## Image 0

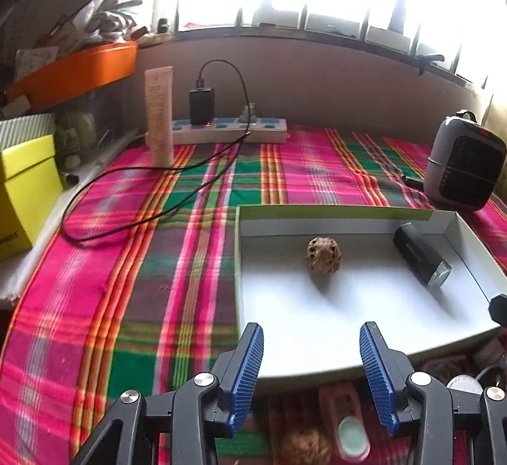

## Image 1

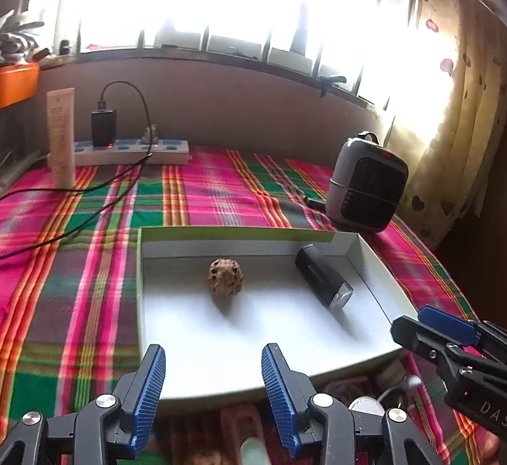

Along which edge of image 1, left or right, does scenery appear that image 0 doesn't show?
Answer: right
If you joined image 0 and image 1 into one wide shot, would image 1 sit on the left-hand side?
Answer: no
